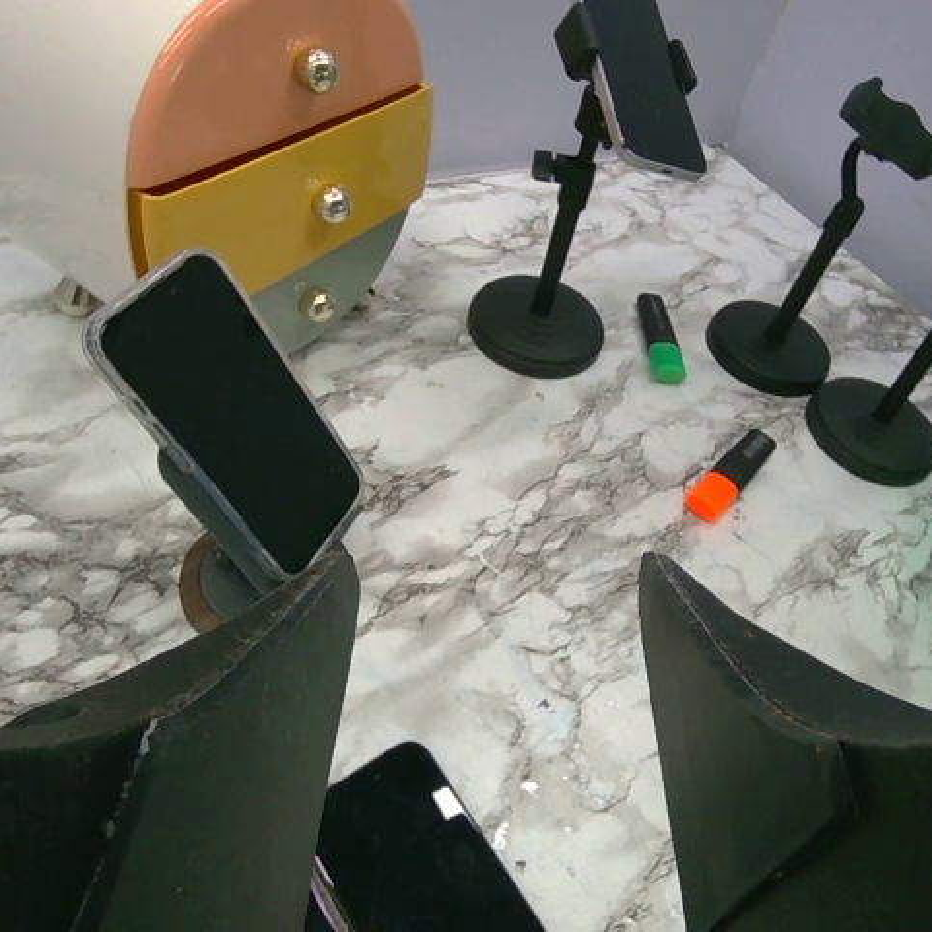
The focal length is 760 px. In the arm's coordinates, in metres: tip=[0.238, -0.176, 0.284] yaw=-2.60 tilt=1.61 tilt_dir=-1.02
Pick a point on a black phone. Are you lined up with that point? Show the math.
Black phone: pixel (402, 853)
Spot straight below the gripper: (392, 898)
Offset right in the picture ≈ 0.002 m
Offset up in the picture ≈ 0.020 m
Picture right, in the arm's axes = (cos(yaw), sin(yaw)) = (cos(-2.60), sin(-2.60)) = (-0.857, -0.516)
Picture up, in the arm's axes = (-sin(yaw), cos(yaw)) = (0.516, -0.857)
Move = offset right × picture right + offset up × picture up = 0.002 × (-0.857, -0.516) + 0.020 × (0.516, -0.857) = (0.009, -0.018) m
New position = tip + move = (0.238, -0.176) + (0.009, -0.018) = (0.247, -0.194) m
Length of the move = √(0.009² + (-0.018)²) = 0.02012 m
Lined up (within 0.02 m)? 0.02012 ≥ 0.02, so no
